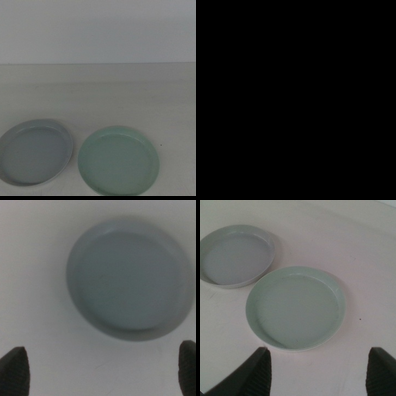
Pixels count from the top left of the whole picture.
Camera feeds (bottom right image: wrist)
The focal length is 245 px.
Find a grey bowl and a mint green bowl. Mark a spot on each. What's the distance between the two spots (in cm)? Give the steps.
Grey bowl: pixel (233, 254), depth ≈ 55.9 cm
Mint green bowl: pixel (295, 306), depth ≈ 46.6 cm
Difference in the image plane ≈ 18.5 cm
Depth difference = 55.9 − 46.6 = 9.3 cm
Distance = √(difference in the image plane² + depth difference²) = √(18.5² + 9.3²) = 20.7 cm
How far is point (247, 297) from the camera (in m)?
0.46
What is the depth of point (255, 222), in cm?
61.5
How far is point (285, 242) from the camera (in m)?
0.56
